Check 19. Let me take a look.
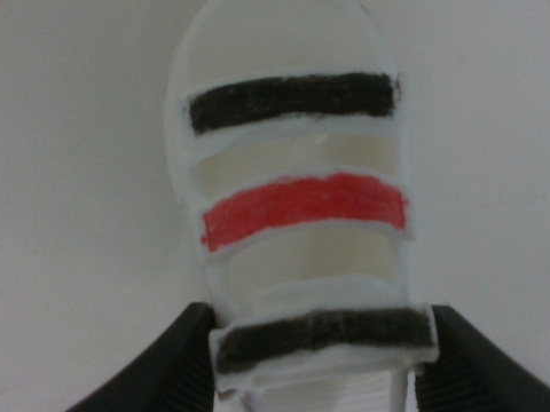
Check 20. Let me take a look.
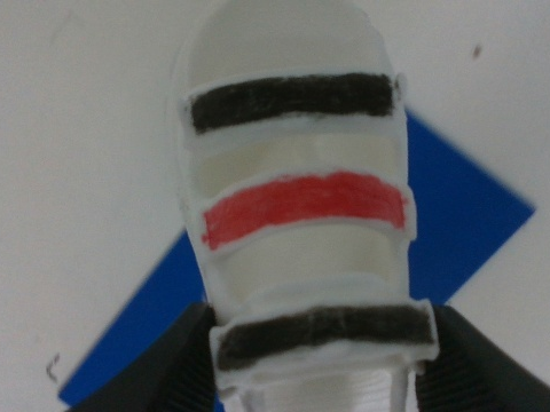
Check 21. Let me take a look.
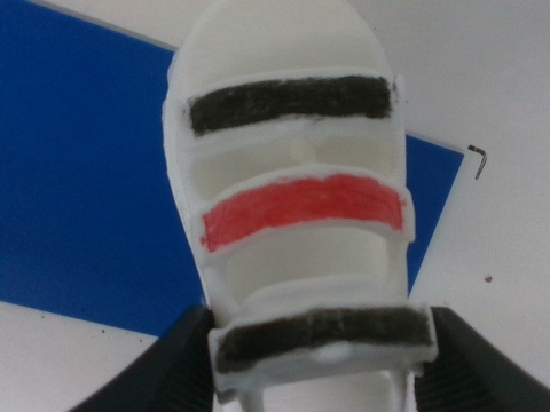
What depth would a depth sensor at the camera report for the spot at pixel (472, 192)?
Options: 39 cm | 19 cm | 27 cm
19 cm
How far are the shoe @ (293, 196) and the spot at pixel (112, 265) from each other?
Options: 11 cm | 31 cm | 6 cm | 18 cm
11 cm
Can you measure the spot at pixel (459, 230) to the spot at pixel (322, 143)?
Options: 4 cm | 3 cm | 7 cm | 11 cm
11 cm
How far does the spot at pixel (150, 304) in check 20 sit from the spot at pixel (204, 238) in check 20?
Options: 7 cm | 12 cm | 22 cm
12 cm
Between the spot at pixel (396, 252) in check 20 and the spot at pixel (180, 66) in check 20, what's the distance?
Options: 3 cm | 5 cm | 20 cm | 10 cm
10 cm
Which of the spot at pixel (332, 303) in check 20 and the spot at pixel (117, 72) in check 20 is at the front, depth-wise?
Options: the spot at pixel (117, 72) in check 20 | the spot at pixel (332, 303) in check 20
the spot at pixel (332, 303) in check 20
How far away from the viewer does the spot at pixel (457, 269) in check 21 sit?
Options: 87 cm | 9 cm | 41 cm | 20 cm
20 cm
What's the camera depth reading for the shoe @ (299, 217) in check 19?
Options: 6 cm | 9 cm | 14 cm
9 cm
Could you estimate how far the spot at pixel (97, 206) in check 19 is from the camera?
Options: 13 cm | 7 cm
13 cm
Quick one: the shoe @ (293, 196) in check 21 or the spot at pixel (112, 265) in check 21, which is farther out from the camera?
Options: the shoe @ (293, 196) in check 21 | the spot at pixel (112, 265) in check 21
the spot at pixel (112, 265) in check 21
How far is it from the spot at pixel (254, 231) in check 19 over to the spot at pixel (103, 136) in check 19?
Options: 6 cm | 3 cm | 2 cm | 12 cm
6 cm
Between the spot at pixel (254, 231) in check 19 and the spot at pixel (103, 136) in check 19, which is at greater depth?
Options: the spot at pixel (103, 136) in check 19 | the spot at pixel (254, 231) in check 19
the spot at pixel (103, 136) in check 19
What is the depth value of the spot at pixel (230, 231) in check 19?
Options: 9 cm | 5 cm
9 cm
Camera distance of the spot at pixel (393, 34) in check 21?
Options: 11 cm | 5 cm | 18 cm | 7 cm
18 cm
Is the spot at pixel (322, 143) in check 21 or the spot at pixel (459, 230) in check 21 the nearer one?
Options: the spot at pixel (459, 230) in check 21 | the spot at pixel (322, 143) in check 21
the spot at pixel (322, 143) in check 21
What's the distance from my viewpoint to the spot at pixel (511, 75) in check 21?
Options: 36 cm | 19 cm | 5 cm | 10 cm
19 cm
